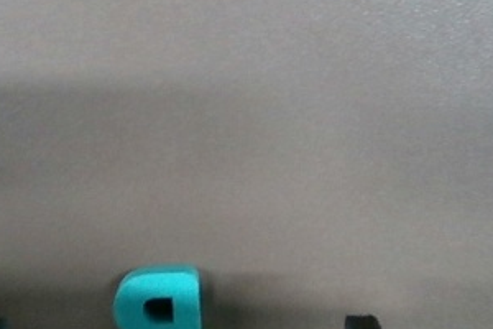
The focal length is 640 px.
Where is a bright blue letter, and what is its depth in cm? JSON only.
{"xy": [158, 298], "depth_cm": 19.0}
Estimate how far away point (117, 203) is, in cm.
19.1
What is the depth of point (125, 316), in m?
0.185
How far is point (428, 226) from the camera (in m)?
0.190
